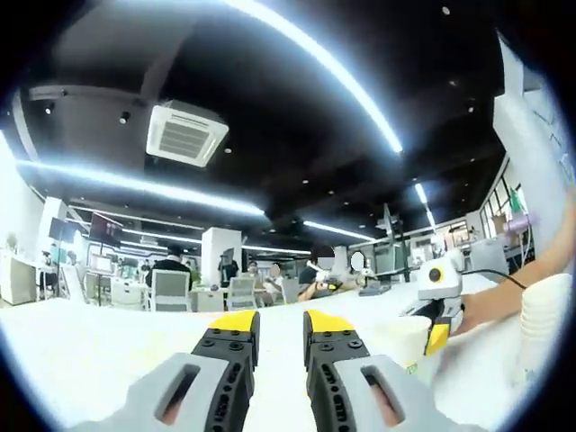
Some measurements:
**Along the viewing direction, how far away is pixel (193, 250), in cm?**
589.3 centimetres.

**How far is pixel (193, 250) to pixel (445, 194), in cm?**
789.3 centimetres.

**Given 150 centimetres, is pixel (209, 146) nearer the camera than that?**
No.

